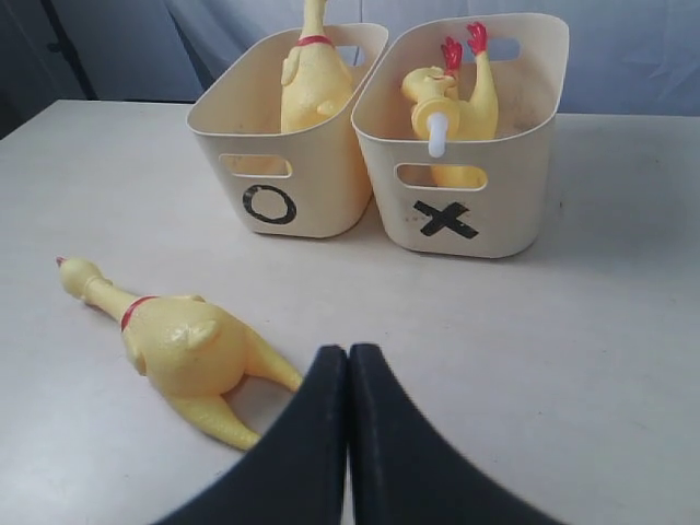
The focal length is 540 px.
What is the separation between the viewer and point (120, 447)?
1.487 ft

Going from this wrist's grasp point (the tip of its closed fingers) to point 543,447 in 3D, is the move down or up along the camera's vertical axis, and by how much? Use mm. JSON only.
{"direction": "down", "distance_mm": 115}

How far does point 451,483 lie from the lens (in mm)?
67

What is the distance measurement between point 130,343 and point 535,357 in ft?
1.10

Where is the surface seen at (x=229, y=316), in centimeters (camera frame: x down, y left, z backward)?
(6.5, 10.1, -45.4)

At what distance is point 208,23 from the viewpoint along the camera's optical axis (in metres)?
1.20

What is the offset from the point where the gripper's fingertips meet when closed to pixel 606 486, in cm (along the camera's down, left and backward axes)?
(12.9, -16.9, -23.5)

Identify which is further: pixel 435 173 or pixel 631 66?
pixel 631 66

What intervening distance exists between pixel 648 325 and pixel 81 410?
49.3cm

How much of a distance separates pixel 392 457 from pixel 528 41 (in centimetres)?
59.7

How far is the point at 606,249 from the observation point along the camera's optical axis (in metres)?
0.51

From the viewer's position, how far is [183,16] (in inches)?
47.96

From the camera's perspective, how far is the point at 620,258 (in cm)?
49.4

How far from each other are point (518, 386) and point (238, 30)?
2.925 ft

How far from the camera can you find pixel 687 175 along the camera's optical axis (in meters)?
0.56

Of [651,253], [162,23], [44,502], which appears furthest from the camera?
[162,23]

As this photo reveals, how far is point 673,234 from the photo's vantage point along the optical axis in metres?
0.50

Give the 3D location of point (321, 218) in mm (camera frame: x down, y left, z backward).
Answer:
(-23, 29, -571)

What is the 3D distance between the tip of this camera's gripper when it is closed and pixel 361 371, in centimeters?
2.0

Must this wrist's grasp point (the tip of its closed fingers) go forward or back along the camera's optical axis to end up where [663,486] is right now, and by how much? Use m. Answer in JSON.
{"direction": "forward", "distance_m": 0.228}

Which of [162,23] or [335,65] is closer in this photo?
[335,65]

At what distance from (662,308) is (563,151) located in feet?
0.80

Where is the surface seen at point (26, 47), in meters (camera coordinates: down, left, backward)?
(-0.426, 0.716, -1.208)

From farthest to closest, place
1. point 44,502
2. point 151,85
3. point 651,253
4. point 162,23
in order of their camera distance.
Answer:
point 151,85 → point 162,23 → point 651,253 → point 44,502

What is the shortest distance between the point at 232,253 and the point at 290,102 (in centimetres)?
18.2

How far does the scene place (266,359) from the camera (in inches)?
18.06

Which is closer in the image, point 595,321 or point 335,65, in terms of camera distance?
point 595,321
